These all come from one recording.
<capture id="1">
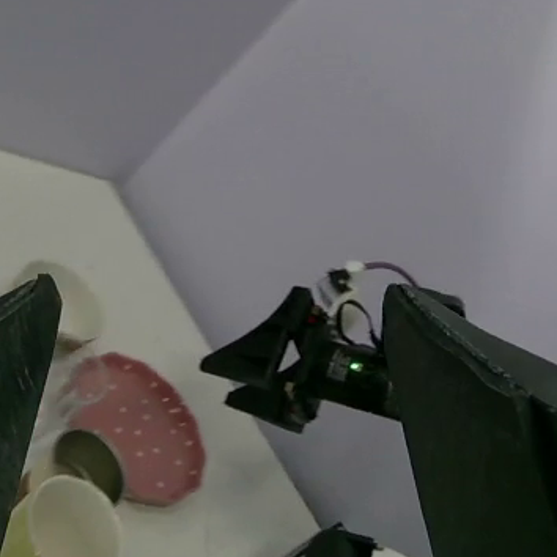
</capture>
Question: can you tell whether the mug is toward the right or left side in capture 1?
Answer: left

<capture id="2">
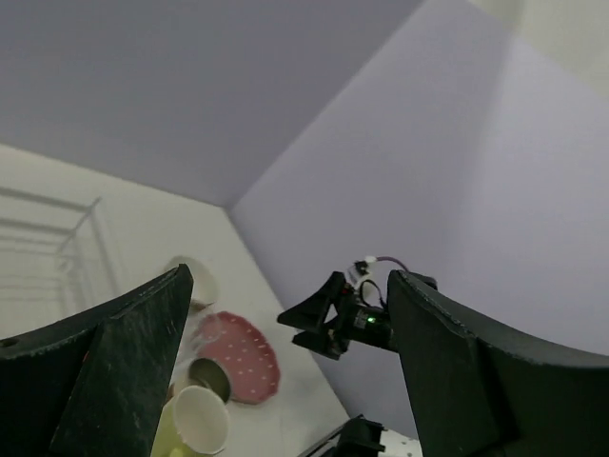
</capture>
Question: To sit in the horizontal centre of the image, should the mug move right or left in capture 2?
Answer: right

